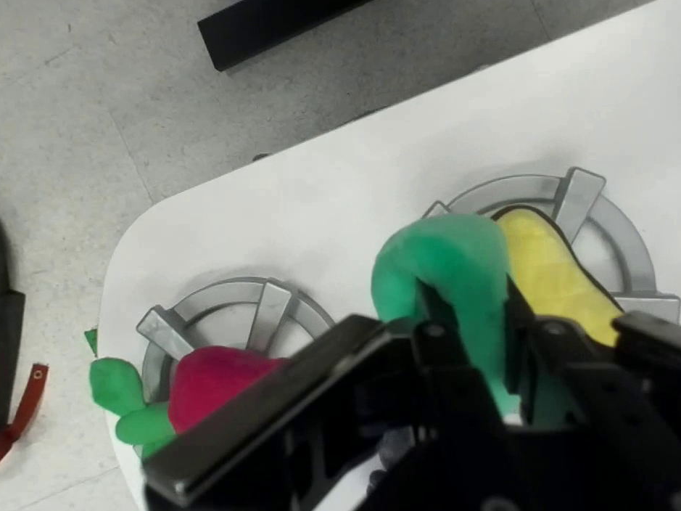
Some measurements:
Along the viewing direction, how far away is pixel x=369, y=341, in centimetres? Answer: 11.9 cm
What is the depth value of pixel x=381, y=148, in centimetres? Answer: 29.4 cm
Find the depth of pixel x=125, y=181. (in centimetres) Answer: 76.6 cm
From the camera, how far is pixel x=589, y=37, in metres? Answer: 0.271 m
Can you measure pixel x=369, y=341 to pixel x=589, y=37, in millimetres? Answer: 238 mm
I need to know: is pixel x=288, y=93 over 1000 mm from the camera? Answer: no
